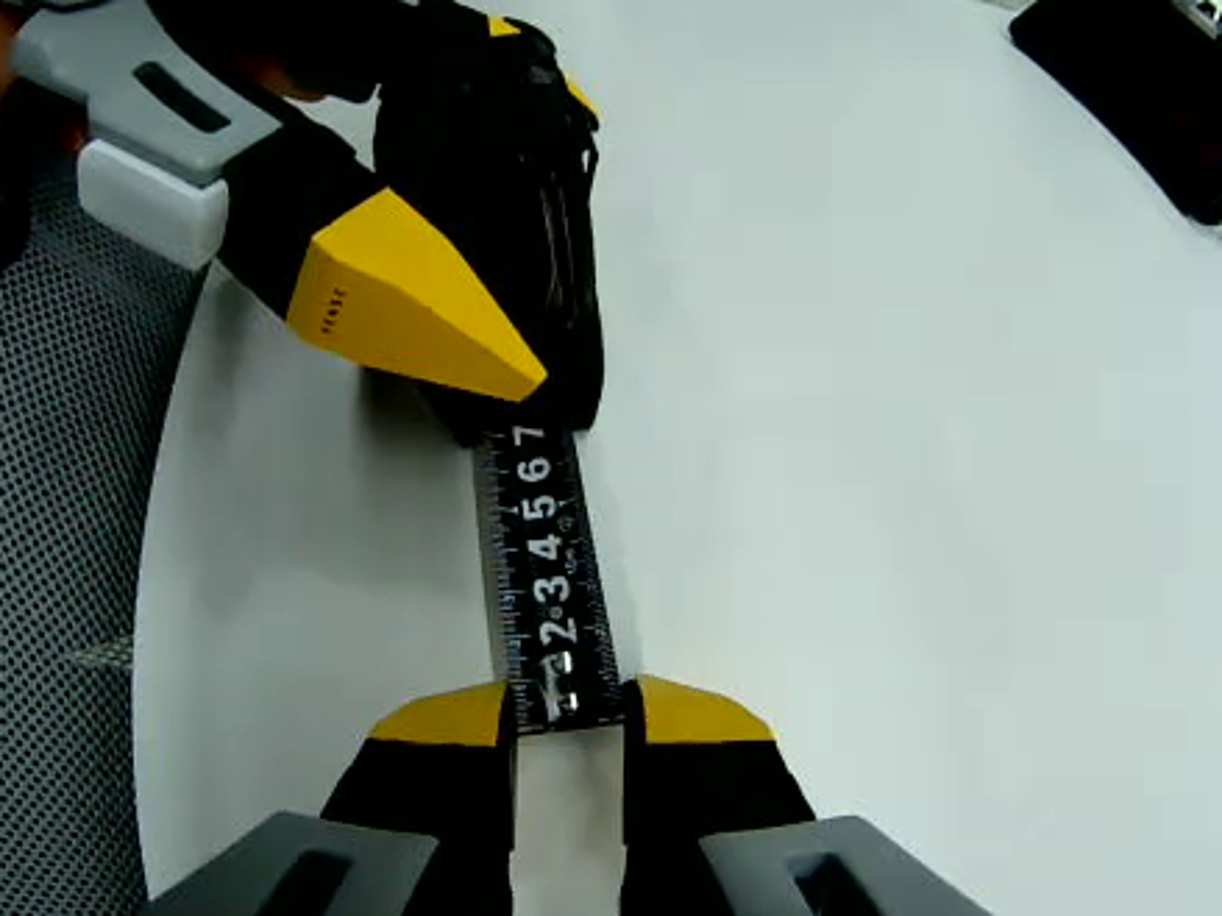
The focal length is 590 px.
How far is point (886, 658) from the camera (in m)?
0.125
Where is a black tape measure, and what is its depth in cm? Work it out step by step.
Location: (549, 608)
Endpoints: (490, 589), (597, 568)
Apparent span = √((597 - 490)² + (589 - 568)²) = 109 px
Real span ≈ 2.3 cm
Depth = focal length × real span / apparent span = 590 × 2.3 / 109 = 12.4 cm
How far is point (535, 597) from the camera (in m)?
0.116
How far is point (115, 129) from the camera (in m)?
0.078
